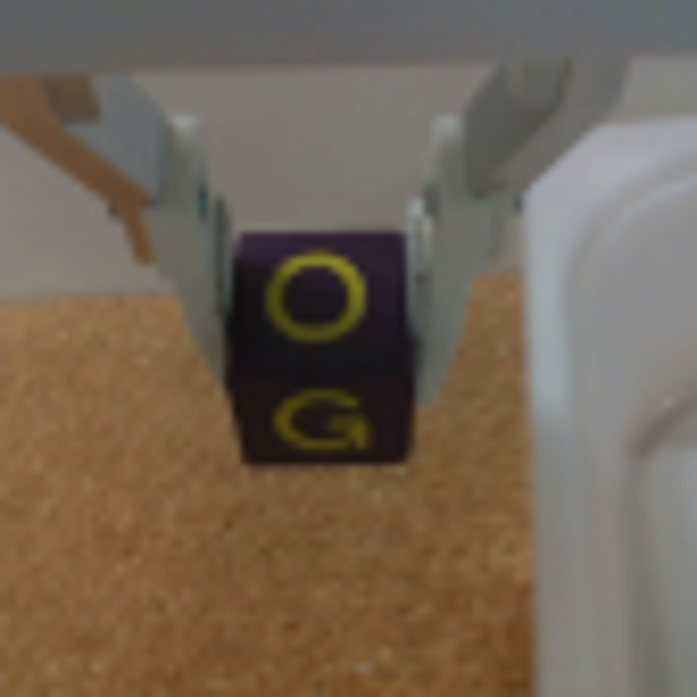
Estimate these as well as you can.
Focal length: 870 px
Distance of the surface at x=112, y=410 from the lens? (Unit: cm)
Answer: Close to 37.9 cm.
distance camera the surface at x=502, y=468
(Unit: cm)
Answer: That's 33.4 cm.
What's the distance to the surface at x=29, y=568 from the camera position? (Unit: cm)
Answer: 32.3 cm.
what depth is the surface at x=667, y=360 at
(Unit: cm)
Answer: Roughly 29.0 cm from the viewpoint.
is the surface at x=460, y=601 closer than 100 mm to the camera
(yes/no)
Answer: No
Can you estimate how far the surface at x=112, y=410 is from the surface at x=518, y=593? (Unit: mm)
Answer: About 190 mm, straight-line.
